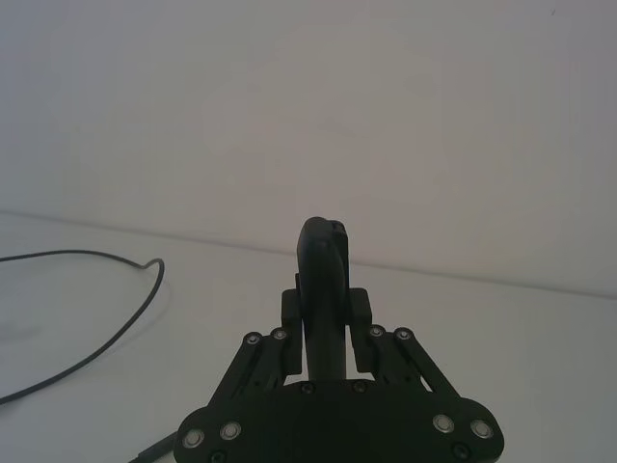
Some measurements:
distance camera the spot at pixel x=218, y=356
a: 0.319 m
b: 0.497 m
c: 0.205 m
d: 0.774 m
a

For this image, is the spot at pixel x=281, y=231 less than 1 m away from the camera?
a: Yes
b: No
a

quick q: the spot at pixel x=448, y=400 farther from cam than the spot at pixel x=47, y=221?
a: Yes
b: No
b

